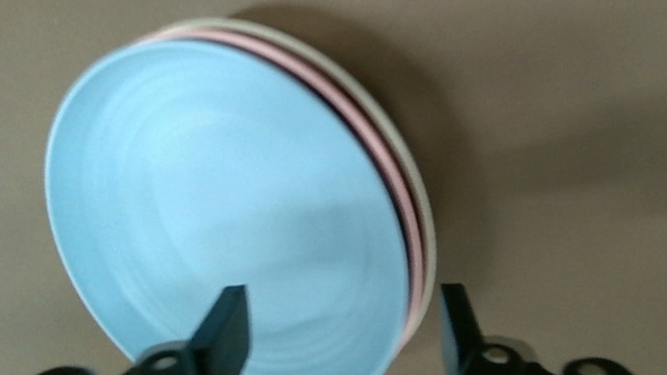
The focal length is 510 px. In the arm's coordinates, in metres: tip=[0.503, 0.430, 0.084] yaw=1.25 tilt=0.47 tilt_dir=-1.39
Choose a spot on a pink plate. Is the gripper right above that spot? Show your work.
Pink plate: at (395, 186)
Where the gripper would land: (400, 229)
Error right in the picture ≈ -0.004 m
Error up in the picture ≈ 0.016 m
Picture right, in the arm's axes = (cos(yaw), sin(yaw)) = (cos(1.25), sin(1.25)) = (0.315, 0.949)
Picture up, in the arm's axes = (-sin(yaw), cos(yaw)) = (-0.949, 0.315)
Move = error right * picture right + error up * picture up = -0.004 * (0.315, 0.949) + 0.016 * (-0.949, 0.315) = (-0.016, 0.001) m
Goal = tip + move = (0.503, 0.430) + (-0.016, 0.001) = (0.487, 0.431) m
Distance to move = sqrt((-0.016)^2 + 0.001^2) = 0.016 m
Lined up (within 0.02 m)? 0.016 < 0.02, so yes
